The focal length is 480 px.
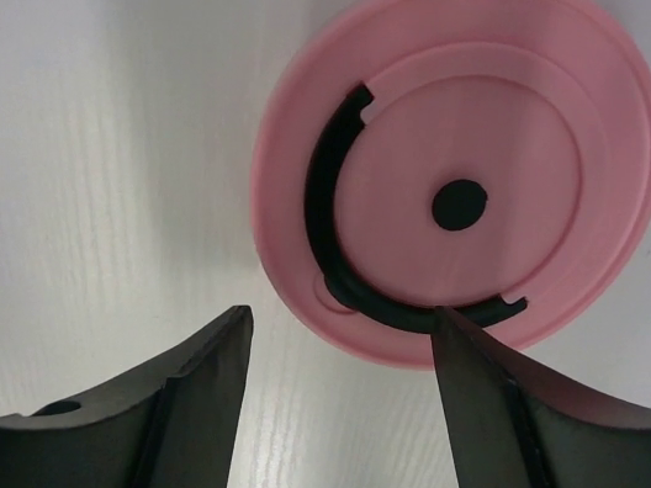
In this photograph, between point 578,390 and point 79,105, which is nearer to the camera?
point 578,390

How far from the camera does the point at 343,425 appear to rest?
0.662 ft

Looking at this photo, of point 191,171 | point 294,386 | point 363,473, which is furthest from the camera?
point 363,473

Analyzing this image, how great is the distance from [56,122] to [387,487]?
0.20 m

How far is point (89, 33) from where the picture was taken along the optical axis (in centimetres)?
13.3

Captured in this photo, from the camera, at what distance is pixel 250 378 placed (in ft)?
0.62

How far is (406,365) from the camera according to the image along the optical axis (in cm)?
16.2

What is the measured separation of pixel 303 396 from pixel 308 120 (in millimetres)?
114

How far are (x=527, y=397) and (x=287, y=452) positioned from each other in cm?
15.7

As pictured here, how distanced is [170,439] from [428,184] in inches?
3.70

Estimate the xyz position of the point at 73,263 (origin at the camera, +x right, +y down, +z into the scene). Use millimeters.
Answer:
(-84, 6, 163)

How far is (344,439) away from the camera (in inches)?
8.10

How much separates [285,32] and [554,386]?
0.11m

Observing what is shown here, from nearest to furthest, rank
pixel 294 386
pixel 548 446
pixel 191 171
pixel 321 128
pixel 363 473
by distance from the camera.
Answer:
pixel 548 446 < pixel 321 128 < pixel 191 171 < pixel 294 386 < pixel 363 473

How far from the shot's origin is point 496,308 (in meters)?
0.15

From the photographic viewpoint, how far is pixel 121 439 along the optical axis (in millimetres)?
64

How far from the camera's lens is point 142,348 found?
0.18 metres

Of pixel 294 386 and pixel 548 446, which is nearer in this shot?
pixel 548 446

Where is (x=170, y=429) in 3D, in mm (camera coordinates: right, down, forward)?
(-26, 31, 81)

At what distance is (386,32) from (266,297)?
0.10 m

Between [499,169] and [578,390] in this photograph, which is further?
[499,169]

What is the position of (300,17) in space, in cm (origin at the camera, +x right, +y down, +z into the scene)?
(-0.7, -6.2, 13.2)

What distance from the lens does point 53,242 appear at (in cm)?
16.0
